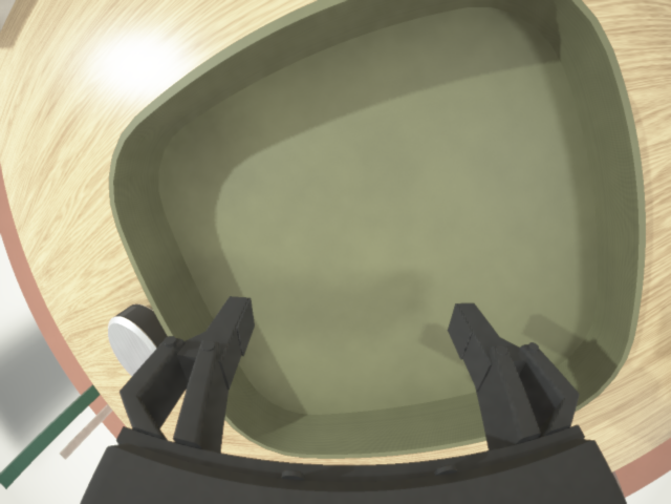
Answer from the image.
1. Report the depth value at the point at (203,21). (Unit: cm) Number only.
14.5
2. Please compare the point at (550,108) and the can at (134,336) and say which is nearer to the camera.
point at (550,108)
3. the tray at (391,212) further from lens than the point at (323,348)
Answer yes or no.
no
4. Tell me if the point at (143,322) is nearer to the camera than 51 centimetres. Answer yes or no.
yes
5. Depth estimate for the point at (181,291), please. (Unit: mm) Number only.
195
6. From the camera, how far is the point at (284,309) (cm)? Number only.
19.9
